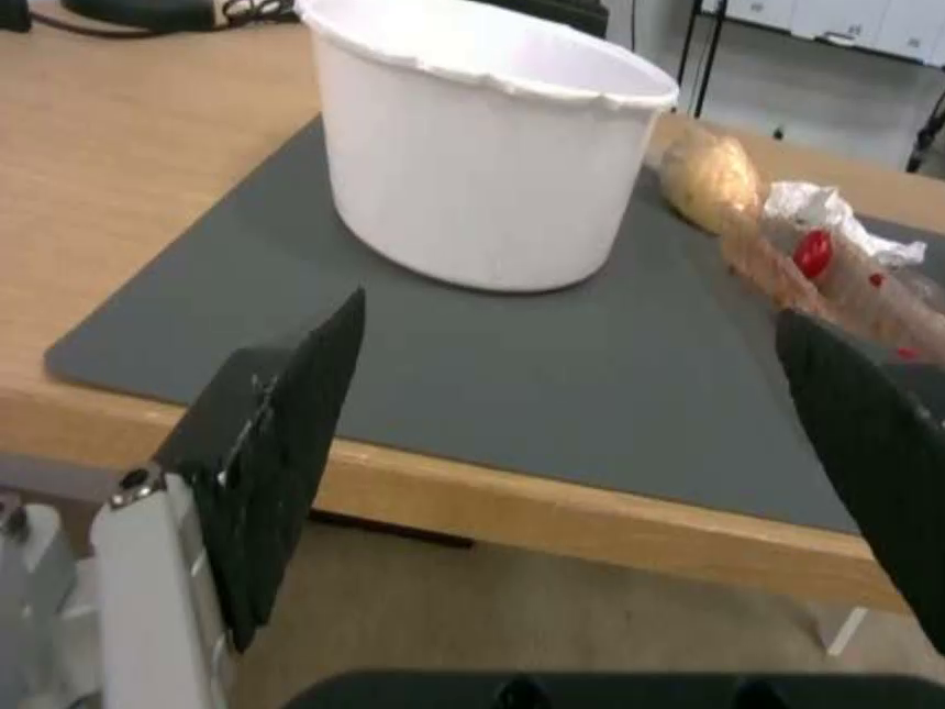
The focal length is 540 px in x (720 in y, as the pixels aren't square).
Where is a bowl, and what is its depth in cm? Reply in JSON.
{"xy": [484, 147], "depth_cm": 26.1}
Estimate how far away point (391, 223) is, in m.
0.294
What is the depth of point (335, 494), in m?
0.216
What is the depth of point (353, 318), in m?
0.120
